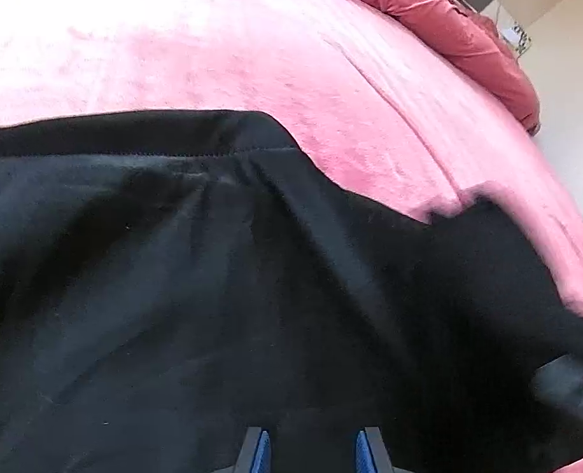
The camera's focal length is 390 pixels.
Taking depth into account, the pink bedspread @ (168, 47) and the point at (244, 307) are 0.251 meters apart.
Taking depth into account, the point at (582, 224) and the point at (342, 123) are 1.131 meters apart.
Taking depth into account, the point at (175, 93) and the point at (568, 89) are 2.353 meters apart.
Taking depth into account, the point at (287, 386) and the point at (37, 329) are 0.123 meters apart.
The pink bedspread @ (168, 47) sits 0.309 meters from the camera.
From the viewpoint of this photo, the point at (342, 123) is 0.370 meters away.
